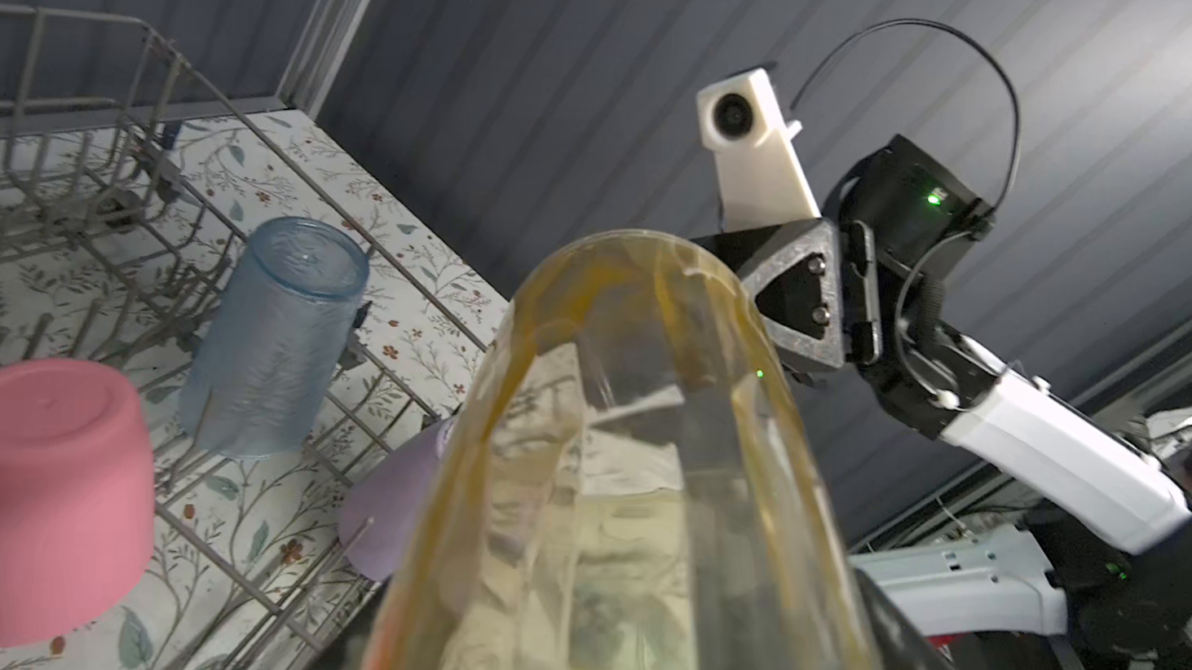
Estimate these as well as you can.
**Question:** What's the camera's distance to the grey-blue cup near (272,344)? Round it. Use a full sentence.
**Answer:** From where the picture was taken, the grey-blue cup near (272,344) is about 32 centimetres away.

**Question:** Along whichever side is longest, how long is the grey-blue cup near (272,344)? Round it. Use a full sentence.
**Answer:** At its longest, the grey-blue cup near (272,344) measures roughly 15 centimetres.

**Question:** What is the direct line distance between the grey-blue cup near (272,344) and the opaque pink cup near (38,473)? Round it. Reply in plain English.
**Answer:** Straight-line distance, the grey-blue cup near (272,344) to the opaque pink cup near (38,473): 12 centimetres.

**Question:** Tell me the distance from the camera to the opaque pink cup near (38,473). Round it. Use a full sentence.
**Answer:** In this image, the depth of the opaque pink cup near (38,473) is roughly 22 centimetres.

